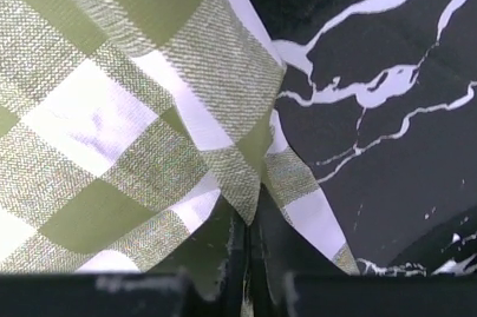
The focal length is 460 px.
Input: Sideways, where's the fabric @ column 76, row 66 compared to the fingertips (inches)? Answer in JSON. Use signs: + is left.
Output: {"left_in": 1.7}
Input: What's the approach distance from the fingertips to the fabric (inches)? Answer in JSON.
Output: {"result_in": 0.3}
